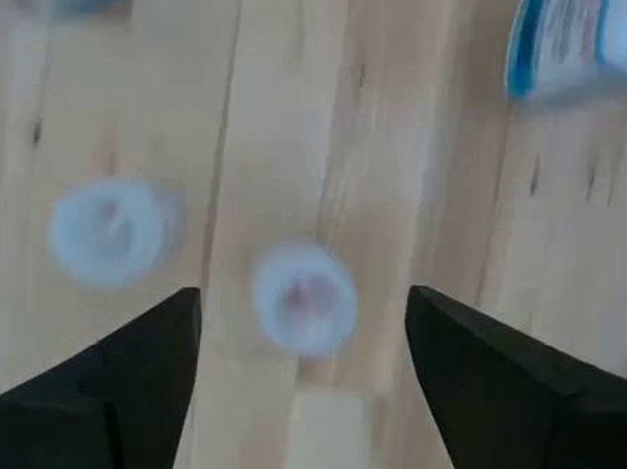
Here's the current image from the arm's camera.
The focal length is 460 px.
Query: Would cropping away the right half of the photo leave the white bottle located at 610,34 in it?
Result: no
Query: Hand placement for shoving the white bottle located at 610,34 away from the gripper: left or right side of it, from the camera's view?
Result: left
